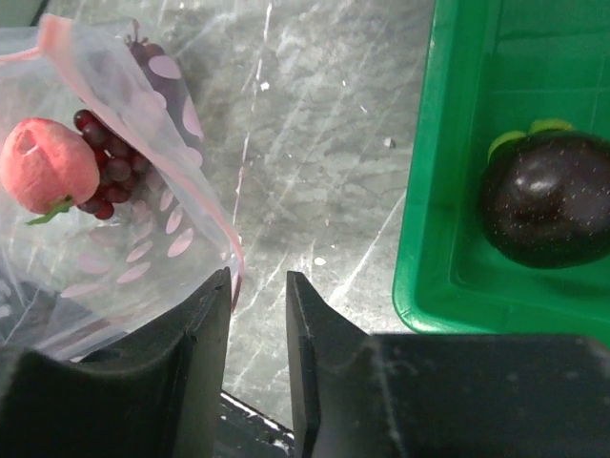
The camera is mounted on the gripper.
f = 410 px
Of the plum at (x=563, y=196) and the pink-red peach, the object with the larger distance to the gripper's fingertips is the pink-red peach.
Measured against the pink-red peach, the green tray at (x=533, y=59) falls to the right in the image.
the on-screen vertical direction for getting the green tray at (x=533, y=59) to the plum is down
